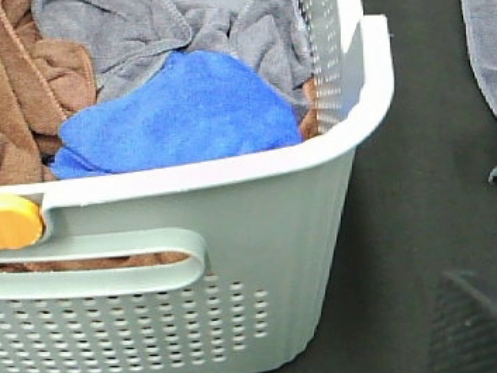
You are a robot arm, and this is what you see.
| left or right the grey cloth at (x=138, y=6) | Left |
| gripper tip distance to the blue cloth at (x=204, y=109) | 29.6 cm |
